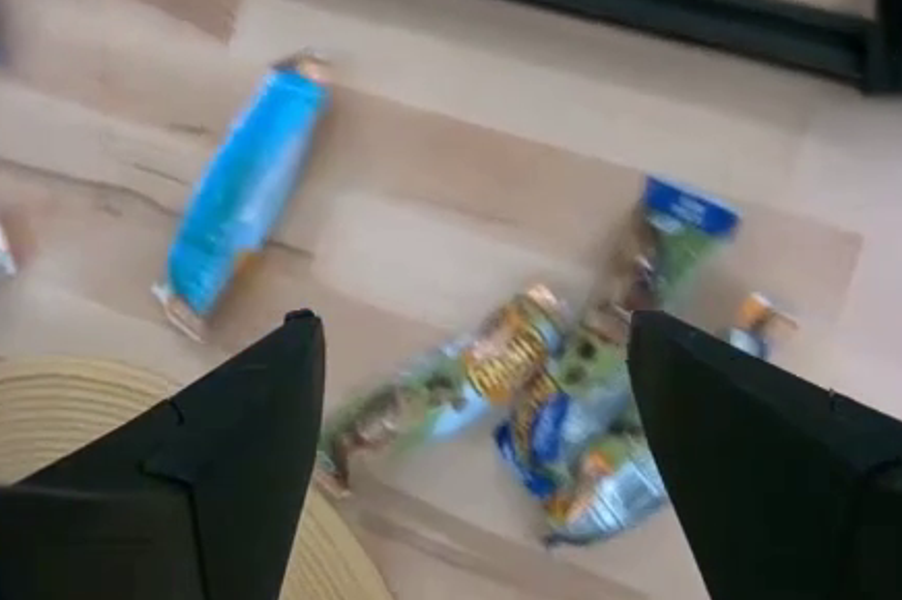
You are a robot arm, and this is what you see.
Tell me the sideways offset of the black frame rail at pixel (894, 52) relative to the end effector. right 14.7 centimeters
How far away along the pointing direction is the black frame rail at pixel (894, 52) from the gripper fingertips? 13.6 centimeters
